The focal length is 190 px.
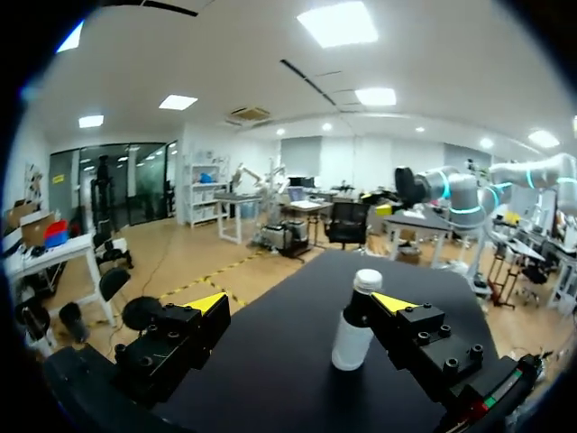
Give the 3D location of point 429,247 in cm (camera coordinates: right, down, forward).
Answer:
(223.1, 42.6, 256.2)

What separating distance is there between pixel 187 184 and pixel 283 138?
2382 millimetres

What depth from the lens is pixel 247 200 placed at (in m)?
2.778

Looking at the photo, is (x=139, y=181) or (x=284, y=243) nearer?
(x=284, y=243)

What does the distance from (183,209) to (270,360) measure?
170.91 inches

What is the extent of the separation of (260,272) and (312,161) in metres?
2.733

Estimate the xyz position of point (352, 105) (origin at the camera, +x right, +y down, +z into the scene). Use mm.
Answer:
(843, -1702, 2323)

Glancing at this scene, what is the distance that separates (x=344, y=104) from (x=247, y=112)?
5.380 feet

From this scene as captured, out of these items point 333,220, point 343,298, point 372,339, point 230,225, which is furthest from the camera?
point 230,225

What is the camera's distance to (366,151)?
336.6 centimetres

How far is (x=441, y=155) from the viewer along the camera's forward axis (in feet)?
8.636

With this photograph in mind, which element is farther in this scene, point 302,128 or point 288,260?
point 302,128

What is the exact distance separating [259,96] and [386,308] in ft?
9.766

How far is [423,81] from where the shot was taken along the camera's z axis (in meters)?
1.253

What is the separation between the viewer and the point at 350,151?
352.4 cm

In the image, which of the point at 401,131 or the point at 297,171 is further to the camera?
the point at 297,171

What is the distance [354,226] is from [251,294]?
127.2cm

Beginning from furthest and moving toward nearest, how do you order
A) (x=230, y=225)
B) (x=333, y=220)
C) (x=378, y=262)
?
(x=230, y=225)
(x=333, y=220)
(x=378, y=262)

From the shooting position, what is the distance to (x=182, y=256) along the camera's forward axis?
236.6cm

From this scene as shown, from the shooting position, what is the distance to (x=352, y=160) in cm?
353.6

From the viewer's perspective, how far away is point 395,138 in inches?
119.00

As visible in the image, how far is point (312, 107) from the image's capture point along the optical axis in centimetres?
264.7

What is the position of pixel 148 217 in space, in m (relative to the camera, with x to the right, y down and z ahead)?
(-3.791, -0.103, 3.917)
